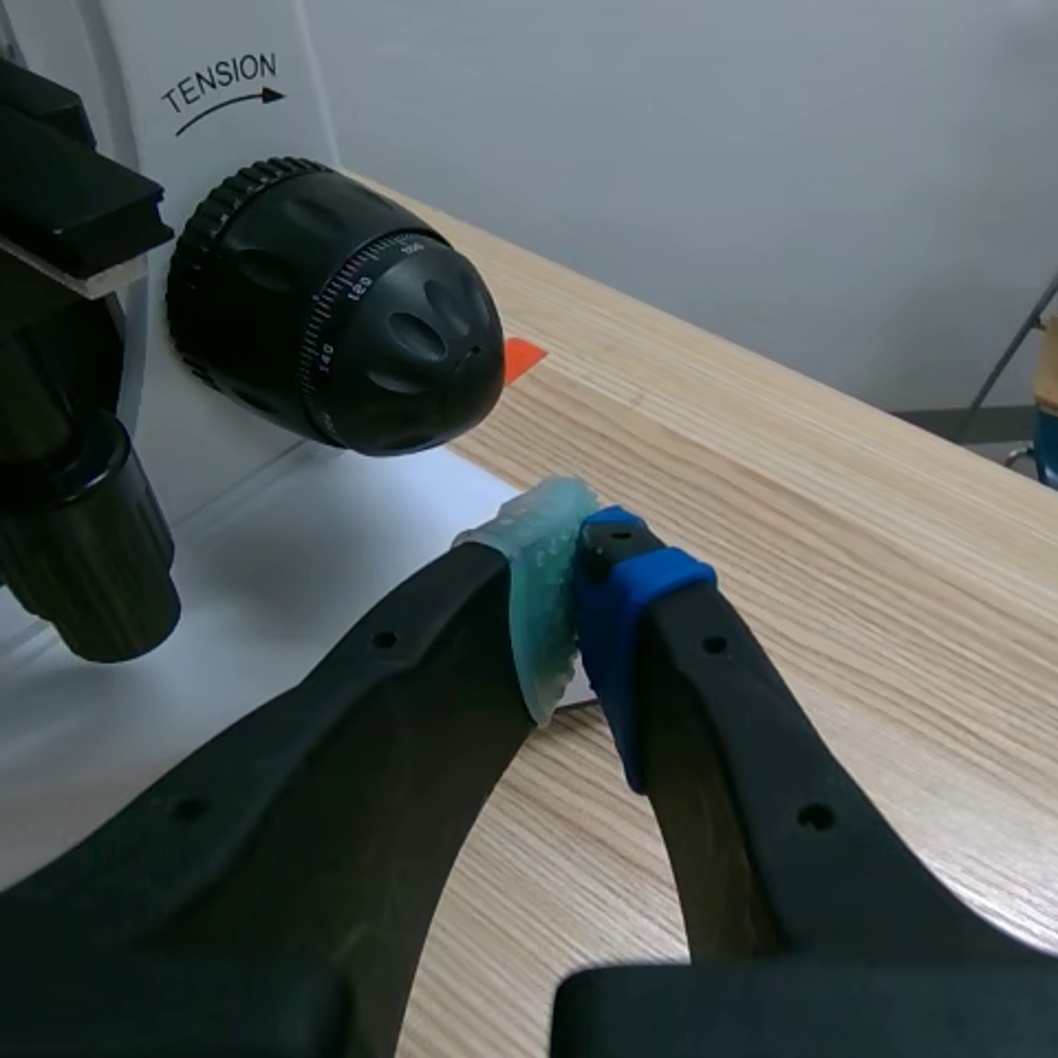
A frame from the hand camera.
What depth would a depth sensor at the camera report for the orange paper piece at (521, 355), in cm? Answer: About 39.2 cm from the camera.
